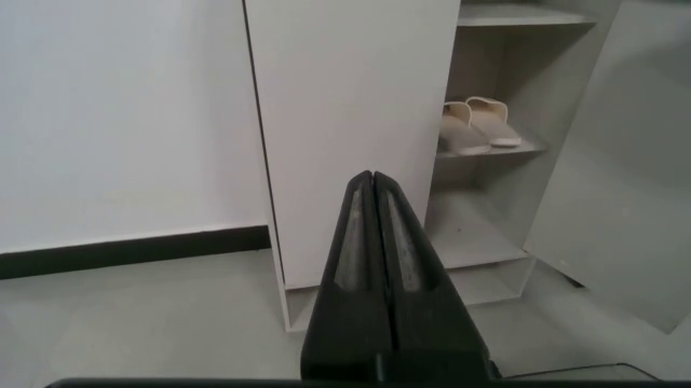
- does the camera sit more than 50 cm from the beige slippers seen at x=482, y=122
- yes
- Work out how far the spot at pixel x=496, y=288 is from the camera's viewpoint. Use a full sentence.
- Looking through the camera, the spot at pixel x=496, y=288 is about 79.5 cm away.
- Please determine whether the spot at pixel x=642, y=72 is closer to the camera than the spot at pixel x=572, y=106.
- yes
- How far away from the viewer does the spot at pixel x=286, y=123 sit? Use a full sentence.
- Seen from the camera, the spot at pixel x=286, y=123 lies at a depth of 46.8 cm.
- How far away from the viewer does the spot at pixel x=54, y=337 sit? Use a full sentence.
- The camera sees the spot at pixel x=54, y=337 at a depth of 72.4 cm.
- Not the pixel distance, the real one: how far is the spot at pixel x=124, y=235 from the beige slippers seen at x=482, y=122? Use a full sentence.
- The 3D distance between the spot at pixel x=124, y=235 and the beige slippers seen at x=482, y=122 comes to 83.5 cm.
- Camera distance of the spot at pixel x=124, y=235? Use a full sentence.
- The camera is separated from the spot at pixel x=124, y=235 by 83.1 cm.
- How far from the camera would you say the spot at pixel x=509, y=337 is? Use a full sentence.
- The camera is separated from the spot at pixel x=509, y=337 by 73.0 cm.
